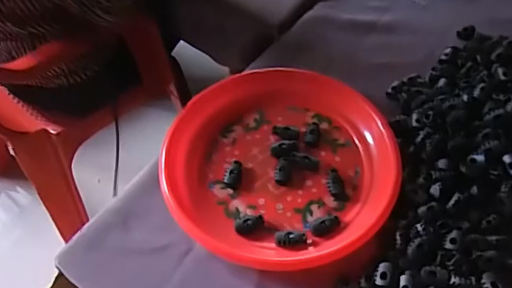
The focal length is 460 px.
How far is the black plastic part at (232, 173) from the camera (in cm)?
46.5
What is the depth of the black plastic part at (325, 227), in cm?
42.7
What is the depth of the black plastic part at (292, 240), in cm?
41.9
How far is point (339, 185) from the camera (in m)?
0.443
